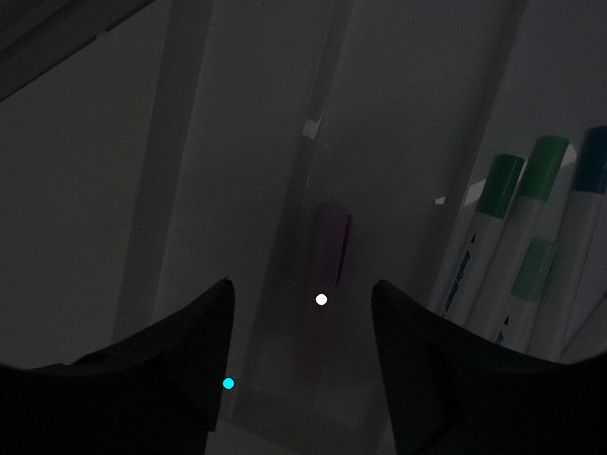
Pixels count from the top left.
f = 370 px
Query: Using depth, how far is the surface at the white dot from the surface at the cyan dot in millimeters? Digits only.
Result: 81
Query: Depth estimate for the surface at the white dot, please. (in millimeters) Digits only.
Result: 213
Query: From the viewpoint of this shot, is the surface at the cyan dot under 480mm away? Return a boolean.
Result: true
